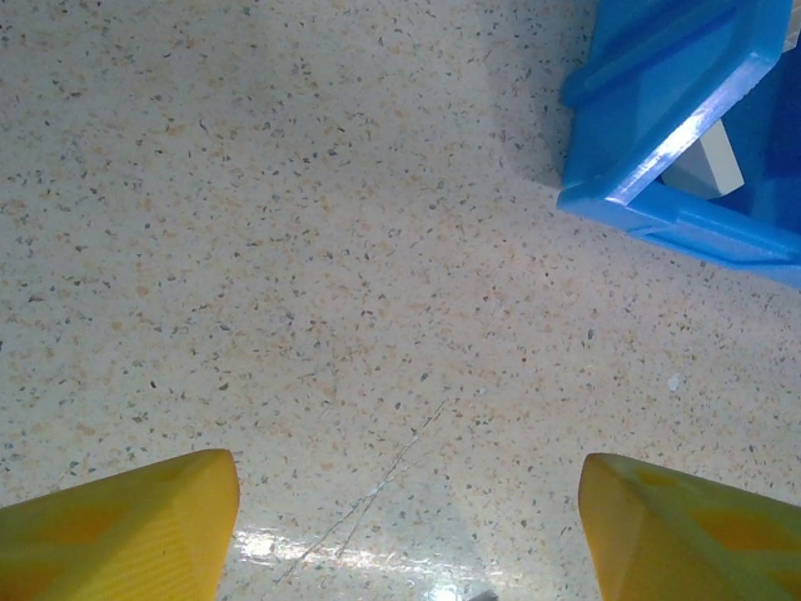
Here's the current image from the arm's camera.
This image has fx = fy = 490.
I want a half-size crop that excludes the part of the bright blue three-bin plastic tray seen at [652, 189]. Which half do I discard, right or left? Return JSON.
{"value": "right"}
When packing items in order from the camera's right side to its left side, would the gripper be packed before the cream brick seen at [721, 159]? Return JSON.
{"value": "no"}
